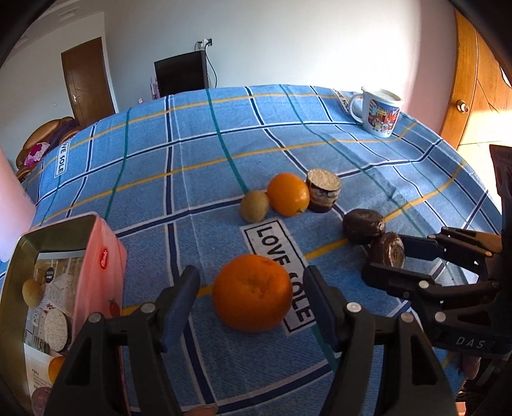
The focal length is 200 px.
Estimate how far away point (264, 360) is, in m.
0.094
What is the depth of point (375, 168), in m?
0.223
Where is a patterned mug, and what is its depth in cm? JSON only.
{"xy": [381, 104], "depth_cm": 27.0}
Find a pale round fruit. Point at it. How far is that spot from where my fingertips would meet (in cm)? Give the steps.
Where the fingertips would meet: at (250, 270), depth ≈ 13.1 cm
Pale round fruit: at (255, 205), depth ≈ 15.8 cm
Ahead = object depth - fingertip depth = 15.8 - 13.1 = 2.7 cm
Right of the fingertips ≈ 0.4 cm
Down from the fingertips ≈ -4.5 cm
Total distance = √(ahead² + right² + down²) = √(2.7² + 0.4² + (-4.5)²) = 5.3 cm
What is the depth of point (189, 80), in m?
1.266
